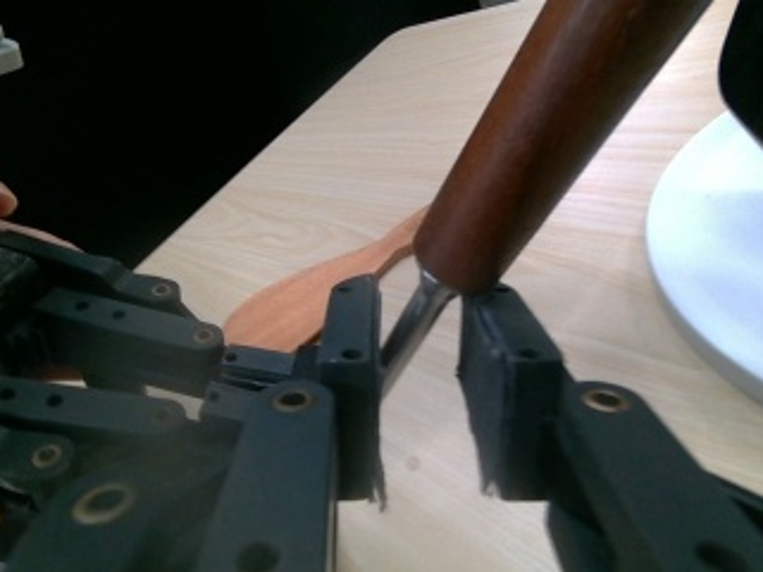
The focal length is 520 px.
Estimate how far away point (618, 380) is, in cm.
18.9
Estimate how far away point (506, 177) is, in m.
0.083
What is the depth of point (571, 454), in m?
0.067
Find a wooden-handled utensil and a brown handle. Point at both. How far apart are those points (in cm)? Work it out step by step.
Wooden-handled utensil: at (275, 322), depth ≈ 31.1 cm
Brown handle: at (597, 48), depth ≈ 7.2 cm
Offset in the image plane ≈ 10.5 cm
Depth offset = 31.1 - 7.2 = 23.9 cm
Straight-line distance = √(offset in the image plane² + depth offset²) = √(10.5² + 23.9²) = 26.1 cm
